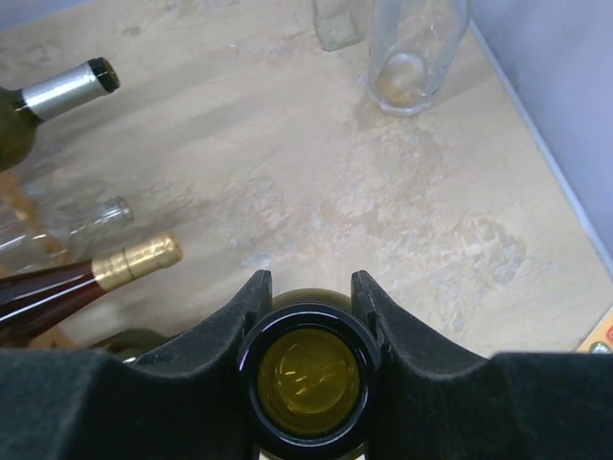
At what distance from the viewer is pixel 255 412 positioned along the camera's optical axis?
0.09 m

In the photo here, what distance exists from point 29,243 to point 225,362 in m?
0.50

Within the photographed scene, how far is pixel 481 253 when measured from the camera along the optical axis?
0.45 metres

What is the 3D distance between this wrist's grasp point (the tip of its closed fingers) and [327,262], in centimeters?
30.5

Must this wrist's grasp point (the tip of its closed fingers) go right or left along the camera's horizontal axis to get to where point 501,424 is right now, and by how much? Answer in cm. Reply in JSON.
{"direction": "right", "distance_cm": 1.7}

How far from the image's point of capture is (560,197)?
45.6 cm

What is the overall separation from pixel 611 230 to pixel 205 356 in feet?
1.72

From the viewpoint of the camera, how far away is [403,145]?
482 mm

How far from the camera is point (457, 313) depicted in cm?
43.0

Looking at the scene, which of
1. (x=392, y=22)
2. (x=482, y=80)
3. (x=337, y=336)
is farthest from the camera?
(x=482, y=80)

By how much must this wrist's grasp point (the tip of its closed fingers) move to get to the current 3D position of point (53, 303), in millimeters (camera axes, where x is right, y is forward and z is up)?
(-190, 161, -37)

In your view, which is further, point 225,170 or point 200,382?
point 225,170

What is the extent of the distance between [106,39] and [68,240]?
10.49 inches

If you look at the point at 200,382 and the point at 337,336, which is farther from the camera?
the point at 337,336

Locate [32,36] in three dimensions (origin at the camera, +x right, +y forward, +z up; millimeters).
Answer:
(-360, 553, 253)

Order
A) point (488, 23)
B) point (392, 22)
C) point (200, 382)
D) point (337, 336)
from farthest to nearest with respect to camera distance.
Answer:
1. point (488, 23)
2. point (392, 22)
3. point (337, 336)
4. point (200, 382)

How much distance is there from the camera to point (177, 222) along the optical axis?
475mm

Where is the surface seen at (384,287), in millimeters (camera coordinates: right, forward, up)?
(84, 443, -61)

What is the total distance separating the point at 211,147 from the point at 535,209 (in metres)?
0.38

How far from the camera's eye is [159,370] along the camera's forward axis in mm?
65

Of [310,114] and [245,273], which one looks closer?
[245,273]

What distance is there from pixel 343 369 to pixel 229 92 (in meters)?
0.48

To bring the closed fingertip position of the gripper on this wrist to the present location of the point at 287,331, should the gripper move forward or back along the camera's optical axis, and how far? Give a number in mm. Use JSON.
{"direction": "back", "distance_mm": 57}

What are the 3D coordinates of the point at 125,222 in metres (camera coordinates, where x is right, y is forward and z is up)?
(-0.206, 0.479, 0.008)

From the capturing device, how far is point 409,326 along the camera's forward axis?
0.09 meters

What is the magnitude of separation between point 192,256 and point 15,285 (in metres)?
0.18

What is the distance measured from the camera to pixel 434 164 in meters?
0.47
